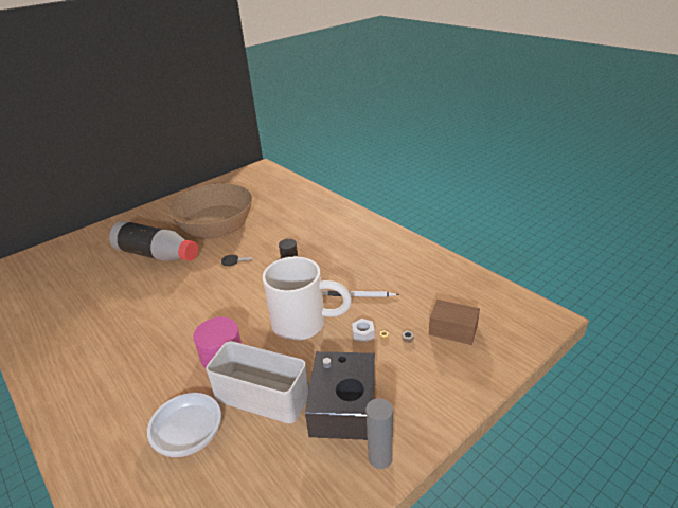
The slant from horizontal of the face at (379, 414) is 1°.
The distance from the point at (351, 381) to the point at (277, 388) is 0.09 meters.
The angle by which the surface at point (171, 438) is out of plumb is 90°.
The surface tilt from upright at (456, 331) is 0°.
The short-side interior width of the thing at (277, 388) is 0.04 meters.
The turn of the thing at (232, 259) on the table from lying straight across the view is 21°.
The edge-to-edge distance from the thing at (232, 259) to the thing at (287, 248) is 0.04 meters.
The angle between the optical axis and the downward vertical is 55°.
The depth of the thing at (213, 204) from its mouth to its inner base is 0.04 meters.
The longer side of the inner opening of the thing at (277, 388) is 0.10 meters.
